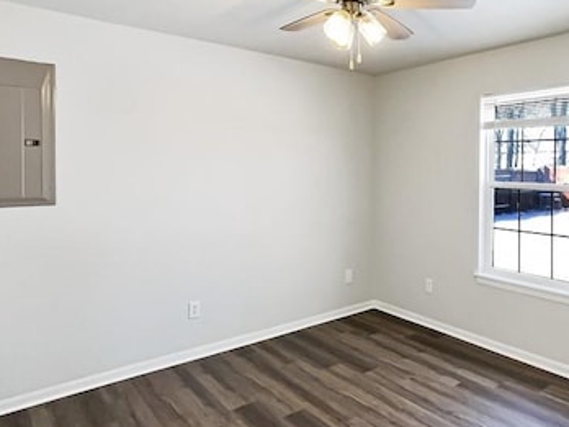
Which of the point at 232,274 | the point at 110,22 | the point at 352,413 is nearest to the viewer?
the point at 352,413

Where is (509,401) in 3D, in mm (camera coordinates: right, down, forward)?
(1393, 1168, 2565)

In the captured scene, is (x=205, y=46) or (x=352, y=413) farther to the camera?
(x=205, y=46)

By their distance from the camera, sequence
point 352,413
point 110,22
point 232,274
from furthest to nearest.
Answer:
point 232,274, point 110,22, point 352,413

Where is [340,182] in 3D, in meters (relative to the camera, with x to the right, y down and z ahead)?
(0.58, -0.30, 4.31)

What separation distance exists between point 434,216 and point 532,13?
1880 mm

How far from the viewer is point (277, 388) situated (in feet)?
9.93

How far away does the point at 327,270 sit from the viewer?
4277 mm

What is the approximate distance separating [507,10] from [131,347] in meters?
3.31

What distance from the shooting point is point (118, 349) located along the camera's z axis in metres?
3.39

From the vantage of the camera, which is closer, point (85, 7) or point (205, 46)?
point (85, 7)

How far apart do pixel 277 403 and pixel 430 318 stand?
5.77 feet

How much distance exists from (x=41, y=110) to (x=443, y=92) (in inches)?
114

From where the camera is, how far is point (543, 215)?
3072 mm

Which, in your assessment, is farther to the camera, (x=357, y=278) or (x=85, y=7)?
(x=357, y=278)

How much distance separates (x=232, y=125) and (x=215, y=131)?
16 centimetres

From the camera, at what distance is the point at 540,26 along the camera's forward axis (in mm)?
2646

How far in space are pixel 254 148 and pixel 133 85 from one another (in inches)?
38.1

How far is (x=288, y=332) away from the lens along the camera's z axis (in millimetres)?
4016

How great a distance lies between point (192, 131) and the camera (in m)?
3.54

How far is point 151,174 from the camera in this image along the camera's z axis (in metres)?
3.43

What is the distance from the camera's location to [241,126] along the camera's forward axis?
3.74 metres

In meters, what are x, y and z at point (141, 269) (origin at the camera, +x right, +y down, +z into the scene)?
(-0.95, 0.39, 3.43)
